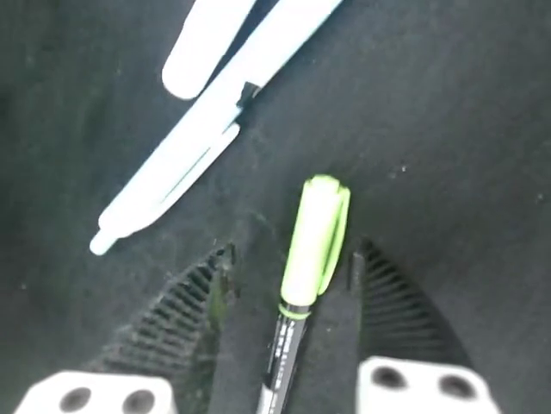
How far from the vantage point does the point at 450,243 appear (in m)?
0.129

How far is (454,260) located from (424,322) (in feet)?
0.146

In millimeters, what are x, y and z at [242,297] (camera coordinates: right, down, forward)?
(-15, 32, 140)

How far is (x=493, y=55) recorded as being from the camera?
11.0 cm

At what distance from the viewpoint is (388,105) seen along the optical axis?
11.5 cm

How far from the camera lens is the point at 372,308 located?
100 mm

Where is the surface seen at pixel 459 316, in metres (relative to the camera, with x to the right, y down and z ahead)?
(0.063, 0.039, 0.139)

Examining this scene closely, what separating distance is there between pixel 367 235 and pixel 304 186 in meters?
0.027

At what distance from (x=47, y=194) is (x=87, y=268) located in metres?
0.028

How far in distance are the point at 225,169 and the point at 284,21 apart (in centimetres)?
4.6

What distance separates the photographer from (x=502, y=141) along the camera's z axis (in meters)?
0.118

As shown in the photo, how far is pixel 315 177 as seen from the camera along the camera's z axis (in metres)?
0.122

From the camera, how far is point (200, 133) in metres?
0.115

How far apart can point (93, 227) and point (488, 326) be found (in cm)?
14.2

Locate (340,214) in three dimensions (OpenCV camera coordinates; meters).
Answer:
(0.018, 0.002, 0.123)

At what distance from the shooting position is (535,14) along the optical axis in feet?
0.348

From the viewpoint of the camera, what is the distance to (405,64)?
111mm

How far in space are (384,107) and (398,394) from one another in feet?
0.254
